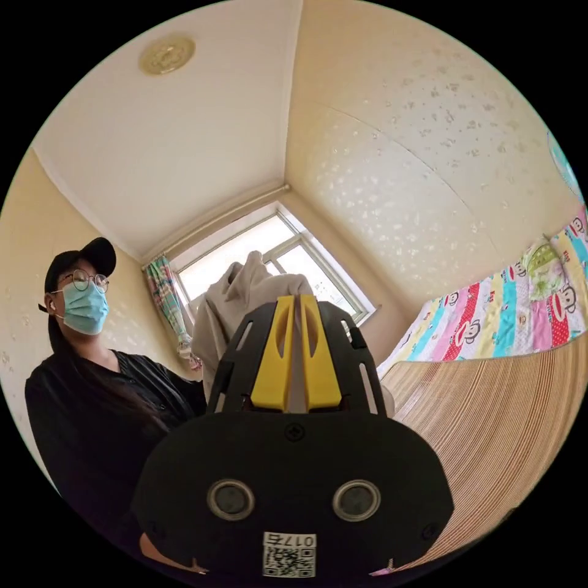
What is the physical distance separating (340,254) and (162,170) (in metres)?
2.408

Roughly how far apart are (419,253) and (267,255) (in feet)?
6.484

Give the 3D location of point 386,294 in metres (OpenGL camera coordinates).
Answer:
(1.243, 0.075, -2.053)

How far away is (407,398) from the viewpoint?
781 millimetres

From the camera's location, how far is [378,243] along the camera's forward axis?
1764mm

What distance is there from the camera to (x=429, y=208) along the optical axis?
1.000m

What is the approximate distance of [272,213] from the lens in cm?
270.1

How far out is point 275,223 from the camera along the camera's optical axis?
106.23 inches

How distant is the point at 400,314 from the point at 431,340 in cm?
102.4

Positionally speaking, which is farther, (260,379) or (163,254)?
(163,254)

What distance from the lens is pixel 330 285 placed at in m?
2.394

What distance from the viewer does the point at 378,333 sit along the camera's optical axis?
1918mm

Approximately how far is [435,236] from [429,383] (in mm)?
1180

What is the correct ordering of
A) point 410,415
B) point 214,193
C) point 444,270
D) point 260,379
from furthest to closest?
point 214,193 > point 444,270 > point 410,415 > point 260,379

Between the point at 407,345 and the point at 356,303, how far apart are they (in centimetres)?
97.4

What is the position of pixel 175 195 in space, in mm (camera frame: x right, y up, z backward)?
(-1444, 1295, -1591)

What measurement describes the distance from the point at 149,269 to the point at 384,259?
10.587 feet

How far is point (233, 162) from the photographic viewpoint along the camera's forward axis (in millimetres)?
1681

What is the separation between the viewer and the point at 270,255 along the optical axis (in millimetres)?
2511

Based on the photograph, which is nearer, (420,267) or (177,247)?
(420,267)

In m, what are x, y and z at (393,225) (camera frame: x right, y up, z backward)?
(1.008, 0.749, -1.435)

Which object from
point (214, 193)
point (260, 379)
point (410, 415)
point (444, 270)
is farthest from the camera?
point (214, 193)

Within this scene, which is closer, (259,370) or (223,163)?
(259,370)
